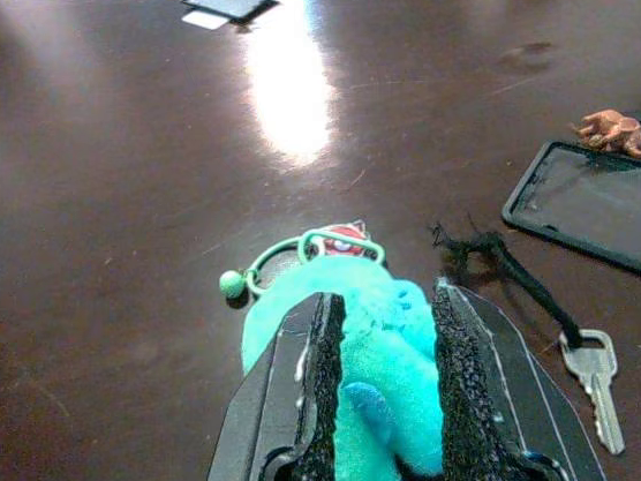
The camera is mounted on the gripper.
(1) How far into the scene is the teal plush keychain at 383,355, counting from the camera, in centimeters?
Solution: roughly 14.0 centimeters
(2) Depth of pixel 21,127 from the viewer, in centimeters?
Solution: roughly 37.2 centimeters
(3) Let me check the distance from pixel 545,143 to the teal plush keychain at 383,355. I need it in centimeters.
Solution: roughly 17.7 centimeters
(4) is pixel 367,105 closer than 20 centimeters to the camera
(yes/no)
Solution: no
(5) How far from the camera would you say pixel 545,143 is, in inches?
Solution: roughly 10.0 inches
